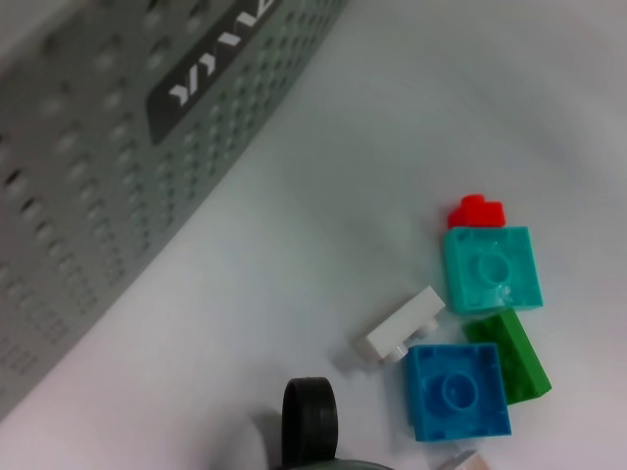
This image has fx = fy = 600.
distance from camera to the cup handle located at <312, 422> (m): 0.16
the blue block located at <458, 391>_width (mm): 34
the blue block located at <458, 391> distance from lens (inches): 8
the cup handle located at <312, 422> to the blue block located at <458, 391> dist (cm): 7
